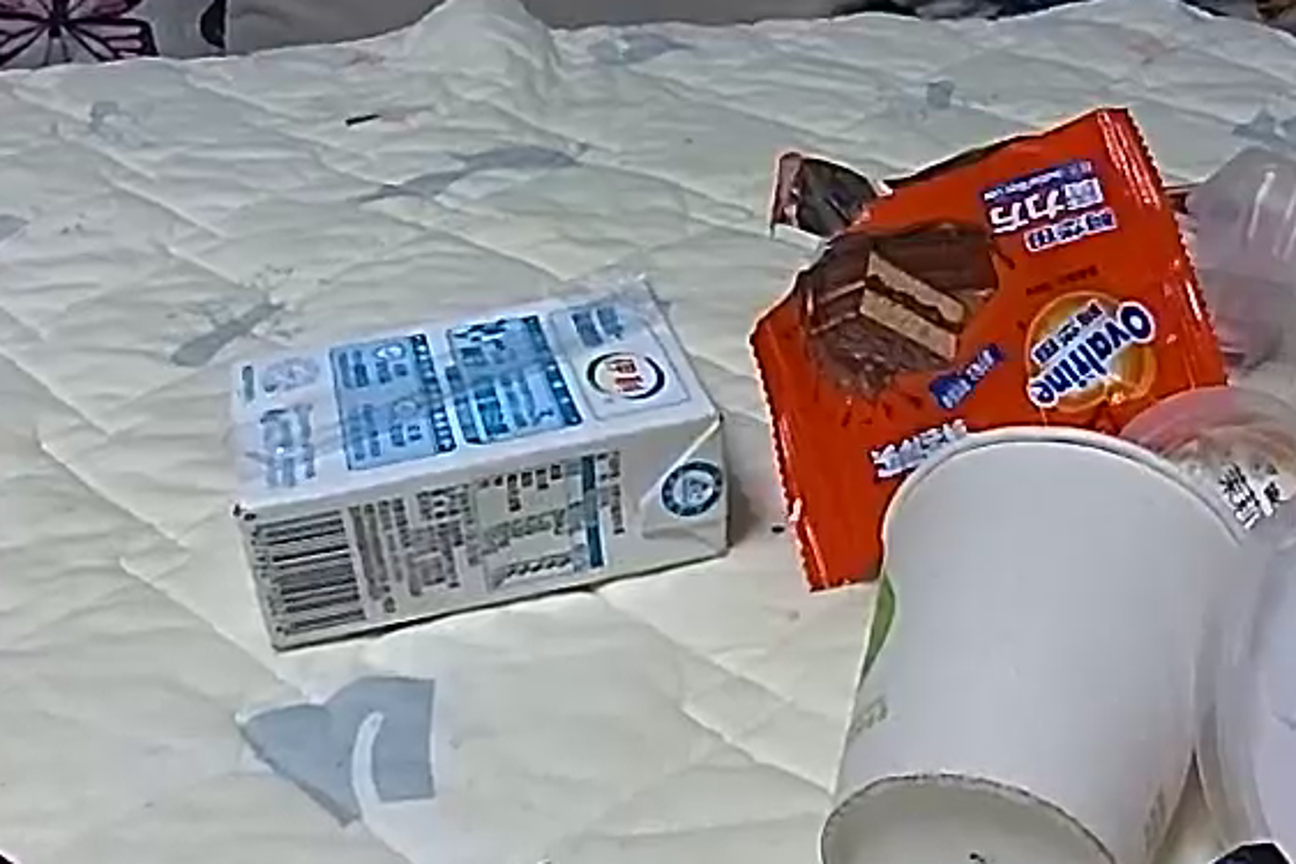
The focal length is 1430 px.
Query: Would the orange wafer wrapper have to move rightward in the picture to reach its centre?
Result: No
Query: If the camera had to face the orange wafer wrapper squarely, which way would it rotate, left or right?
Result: Right
